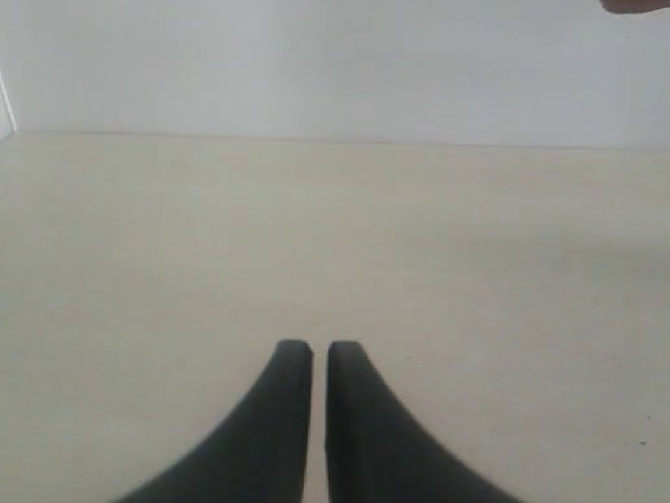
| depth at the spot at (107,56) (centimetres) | 70.5 |
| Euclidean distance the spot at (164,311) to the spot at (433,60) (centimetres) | 37.1 |
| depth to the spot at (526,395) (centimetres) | 39.2 |
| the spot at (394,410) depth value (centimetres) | 9.2 |
